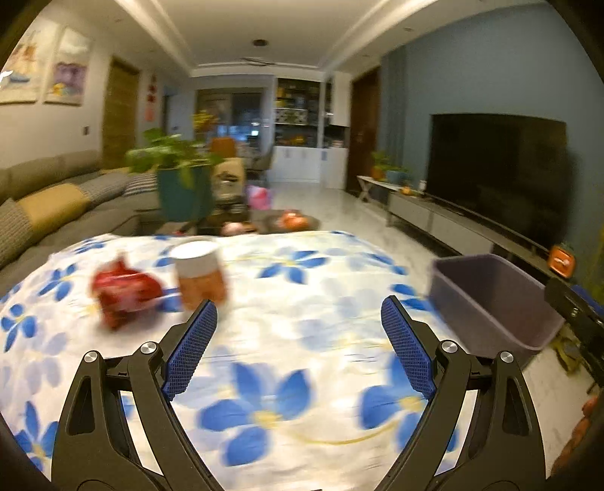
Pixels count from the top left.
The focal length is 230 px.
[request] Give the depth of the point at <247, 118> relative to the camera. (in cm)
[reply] 421.0 centimeters
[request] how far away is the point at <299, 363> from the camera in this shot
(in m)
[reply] 0.178 meters
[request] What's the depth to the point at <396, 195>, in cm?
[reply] 211.7 centimeters
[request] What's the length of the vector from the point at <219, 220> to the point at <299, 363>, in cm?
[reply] 68.9 centimeters
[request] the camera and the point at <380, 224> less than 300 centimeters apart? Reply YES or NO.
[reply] YES
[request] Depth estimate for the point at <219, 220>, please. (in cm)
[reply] 77.9 centimeters
